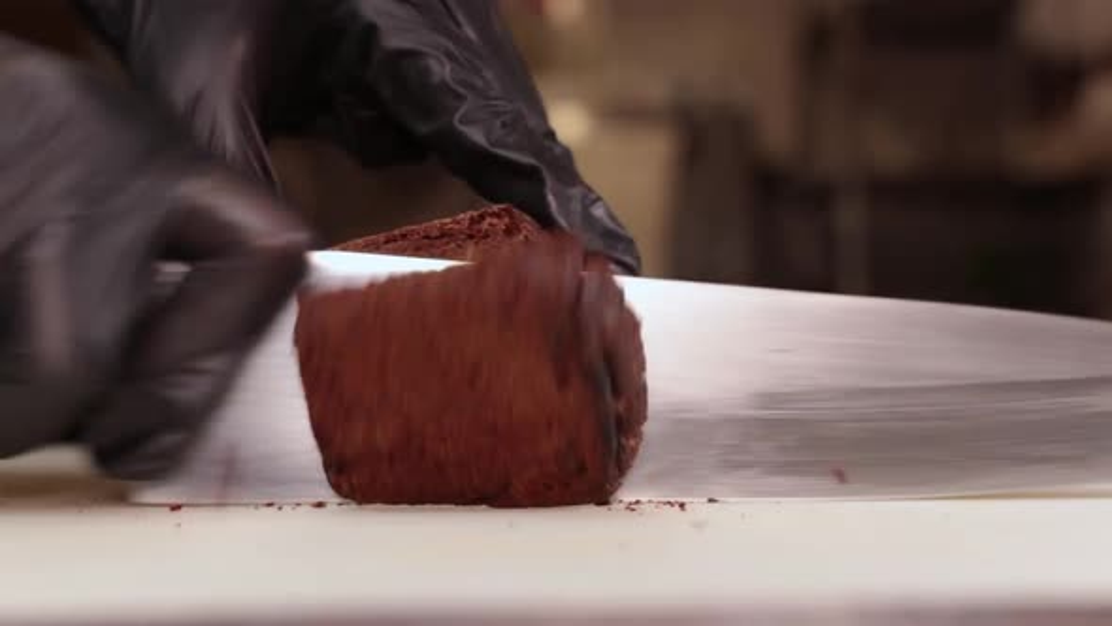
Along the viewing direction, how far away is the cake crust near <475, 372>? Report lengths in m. about 0.378m
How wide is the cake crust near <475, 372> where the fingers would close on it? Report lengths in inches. about 3.0in
